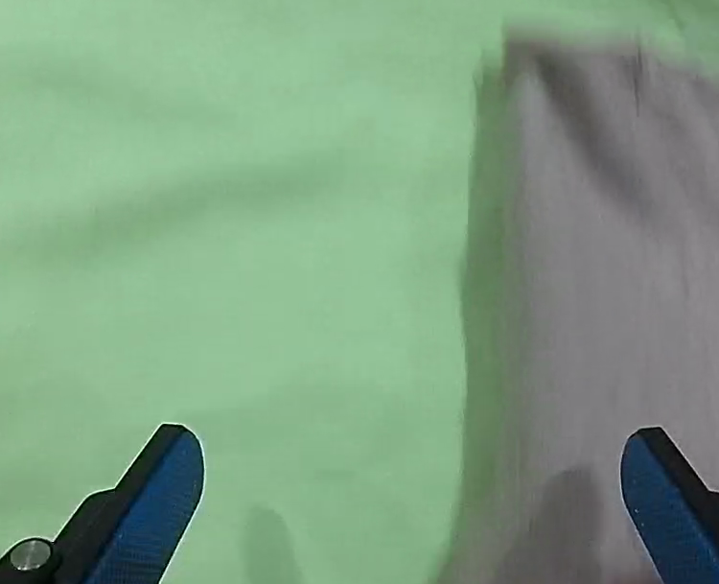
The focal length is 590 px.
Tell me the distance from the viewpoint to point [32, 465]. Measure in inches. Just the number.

4.9

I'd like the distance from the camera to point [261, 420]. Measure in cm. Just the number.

14.0

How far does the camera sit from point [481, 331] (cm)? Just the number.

15.9

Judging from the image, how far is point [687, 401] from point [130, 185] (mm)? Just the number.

173

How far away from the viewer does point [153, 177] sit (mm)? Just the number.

164

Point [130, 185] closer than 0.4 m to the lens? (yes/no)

Yes

